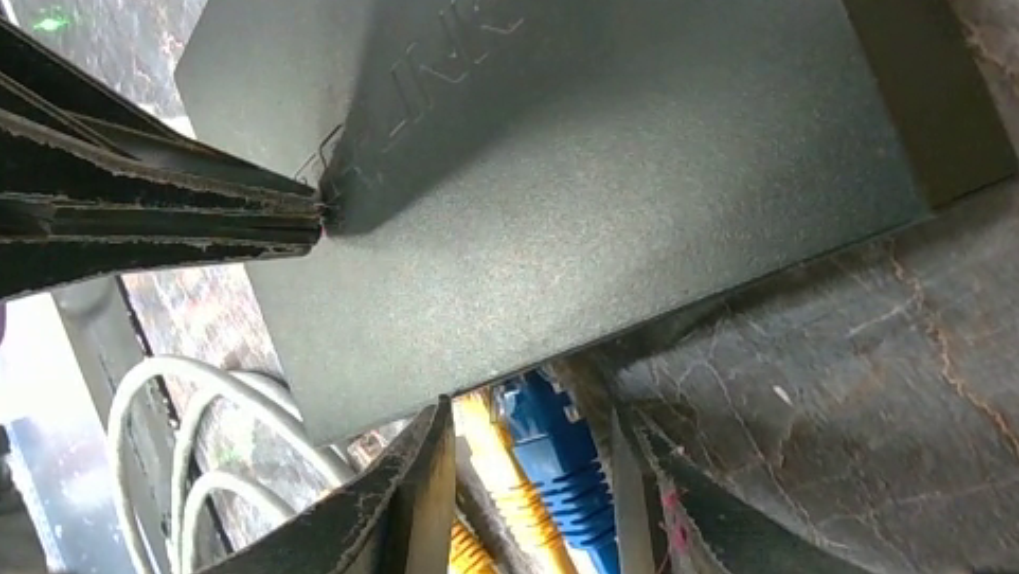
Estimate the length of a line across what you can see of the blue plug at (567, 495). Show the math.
True size ≈ 1.2 cm
Opposite edges: (546, 508), (602, 476)
Size in pixels = √((602 − 546)² + (508 − 476)²) = 64 px
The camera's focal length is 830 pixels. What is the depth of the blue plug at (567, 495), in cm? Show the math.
Distance from the camera = focal length × true size / size in pixels = 830 × 1.2 / 64 = 15.6 cm
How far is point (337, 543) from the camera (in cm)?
8.7
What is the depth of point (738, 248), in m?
0.095
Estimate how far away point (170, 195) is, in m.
0.133
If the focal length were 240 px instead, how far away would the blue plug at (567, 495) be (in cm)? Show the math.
Distance from the camera = focal length × true size / size in pixels = 240 × 1.2 / 64 = 4.5 cm
